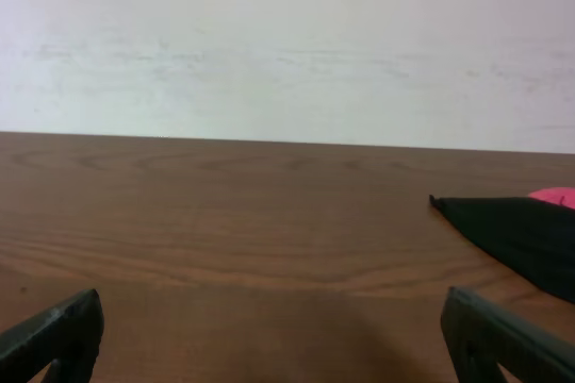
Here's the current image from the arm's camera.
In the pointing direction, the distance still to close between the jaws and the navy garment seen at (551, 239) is 24 centimetres.
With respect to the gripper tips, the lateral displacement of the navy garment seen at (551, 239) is 30 centimetres right.
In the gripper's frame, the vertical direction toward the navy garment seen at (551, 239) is down.
